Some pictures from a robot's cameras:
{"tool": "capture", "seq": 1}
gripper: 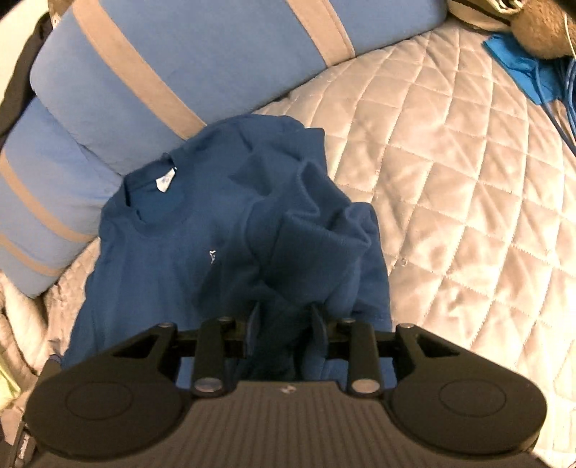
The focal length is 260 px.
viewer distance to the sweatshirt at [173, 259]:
12.6 in
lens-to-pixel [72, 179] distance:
13.9 in
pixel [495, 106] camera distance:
7.1 in
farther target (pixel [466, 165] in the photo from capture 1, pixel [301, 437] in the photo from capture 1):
pixel [466, 165] in the photo from capture 1
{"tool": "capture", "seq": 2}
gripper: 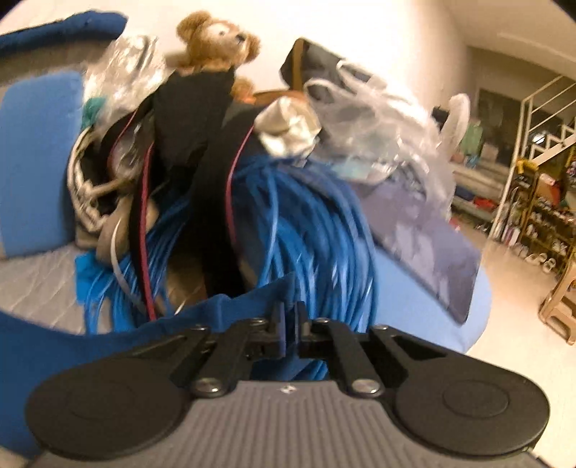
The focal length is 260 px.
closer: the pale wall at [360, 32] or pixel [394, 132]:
pixel [394, 132]
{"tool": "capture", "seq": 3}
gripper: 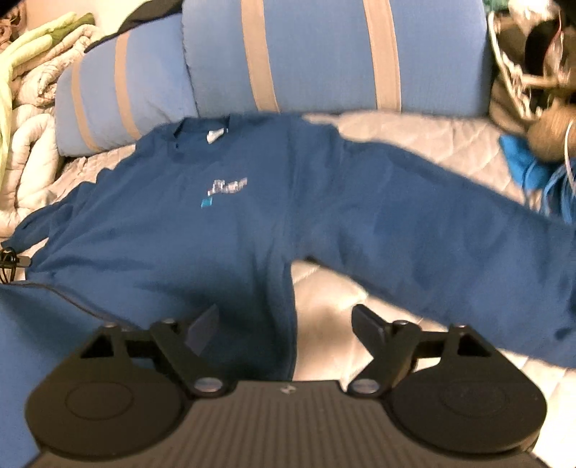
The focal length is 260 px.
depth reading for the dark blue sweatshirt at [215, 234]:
11.0 in
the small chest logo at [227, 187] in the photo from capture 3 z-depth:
13.2 in
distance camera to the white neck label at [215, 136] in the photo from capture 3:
17.7 in
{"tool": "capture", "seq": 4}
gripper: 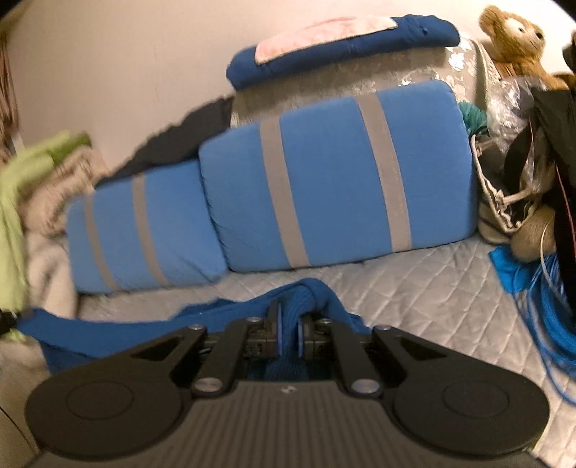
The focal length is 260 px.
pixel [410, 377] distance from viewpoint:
2.2 in
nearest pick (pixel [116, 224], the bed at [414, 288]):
the bed at [414, 288]
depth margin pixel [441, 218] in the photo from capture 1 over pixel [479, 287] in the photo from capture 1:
1.1 in
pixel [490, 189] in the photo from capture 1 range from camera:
6.8 in
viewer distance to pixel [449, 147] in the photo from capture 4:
16.3 in
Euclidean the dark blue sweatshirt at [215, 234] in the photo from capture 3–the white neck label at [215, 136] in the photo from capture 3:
10.1 in
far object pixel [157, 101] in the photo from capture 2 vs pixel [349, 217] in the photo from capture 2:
pixel [157, 101] in the photo from capture 2
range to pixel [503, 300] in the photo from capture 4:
13.0 in
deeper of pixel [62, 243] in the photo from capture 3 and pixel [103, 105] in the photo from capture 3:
pixel [103, 105] in the photo from capture 3
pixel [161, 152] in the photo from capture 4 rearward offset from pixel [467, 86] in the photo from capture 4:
6.4 in
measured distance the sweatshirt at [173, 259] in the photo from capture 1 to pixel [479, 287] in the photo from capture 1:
12.9 in
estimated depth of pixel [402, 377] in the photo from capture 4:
2.4 in
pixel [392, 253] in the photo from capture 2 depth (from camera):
9.9 in
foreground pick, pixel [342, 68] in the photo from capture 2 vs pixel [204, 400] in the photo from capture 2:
pixel [204, 400] in the photo from capture 2
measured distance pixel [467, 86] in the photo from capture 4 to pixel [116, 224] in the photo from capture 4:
38.3 in
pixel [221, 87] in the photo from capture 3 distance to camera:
17.6 in
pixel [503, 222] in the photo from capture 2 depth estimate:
87.8 in
